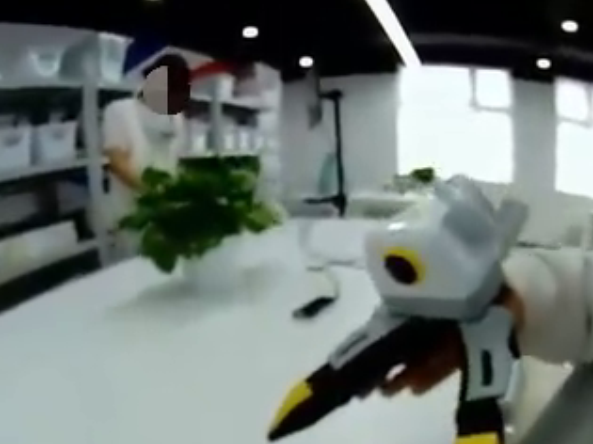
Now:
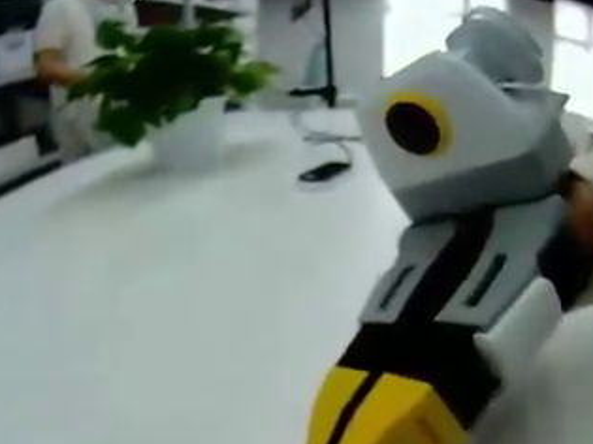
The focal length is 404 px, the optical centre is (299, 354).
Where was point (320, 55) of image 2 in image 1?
[332, 165]
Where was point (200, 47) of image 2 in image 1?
[221, 198]
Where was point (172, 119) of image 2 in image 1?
[200, 254]
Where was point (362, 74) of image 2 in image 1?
[377, 169]
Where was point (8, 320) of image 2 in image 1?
[90, 409]
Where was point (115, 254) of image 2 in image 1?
[161, 370]
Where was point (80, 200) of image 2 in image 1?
[127, 312]
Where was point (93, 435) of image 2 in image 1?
out of view
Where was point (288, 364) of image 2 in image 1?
out of view
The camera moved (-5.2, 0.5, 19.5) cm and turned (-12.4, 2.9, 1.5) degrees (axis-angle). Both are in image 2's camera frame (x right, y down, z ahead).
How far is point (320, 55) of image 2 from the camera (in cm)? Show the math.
Match in image 1: (332, 165)
Lens distortion: too large to triangulate
Depth by eye ≈ 159.0 cm
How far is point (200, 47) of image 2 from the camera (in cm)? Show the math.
Match in image 1: (221, 198)
Lens distortion: too large to triangulate
Depth by eye ≈ 49.6 cm
